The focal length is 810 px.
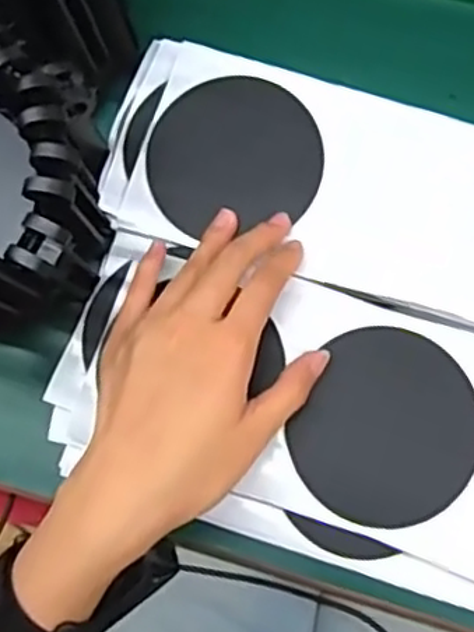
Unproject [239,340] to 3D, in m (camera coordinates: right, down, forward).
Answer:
(0.002, 0.010, 0.374)

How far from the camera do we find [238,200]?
435 mm

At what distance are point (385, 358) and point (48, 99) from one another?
0.209 metres

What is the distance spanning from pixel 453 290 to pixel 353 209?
0.070 metres

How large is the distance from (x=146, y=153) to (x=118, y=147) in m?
0.018

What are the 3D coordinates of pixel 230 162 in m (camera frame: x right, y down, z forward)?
(-0.004, -0.084, 0.438)

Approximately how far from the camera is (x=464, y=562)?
1.385 feet

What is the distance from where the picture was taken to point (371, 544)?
1.414 feet

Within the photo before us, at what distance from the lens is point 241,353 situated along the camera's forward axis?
0.373m

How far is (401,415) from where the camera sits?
415 mm

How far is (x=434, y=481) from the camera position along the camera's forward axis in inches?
15.99

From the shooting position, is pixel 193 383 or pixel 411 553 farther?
pixel 411 553

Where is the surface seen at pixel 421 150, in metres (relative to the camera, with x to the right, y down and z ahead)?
(0.103, -0.092, 0.439)

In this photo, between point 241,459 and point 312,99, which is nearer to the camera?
point 241,459

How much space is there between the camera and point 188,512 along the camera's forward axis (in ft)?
1.184

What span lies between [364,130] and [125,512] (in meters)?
0.233

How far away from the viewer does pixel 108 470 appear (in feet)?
1.179

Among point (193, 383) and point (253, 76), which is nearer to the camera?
point (193, 383)

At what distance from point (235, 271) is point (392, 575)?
175 millimetres

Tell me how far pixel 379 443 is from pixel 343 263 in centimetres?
9.5

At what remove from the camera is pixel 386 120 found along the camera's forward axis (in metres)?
0.442
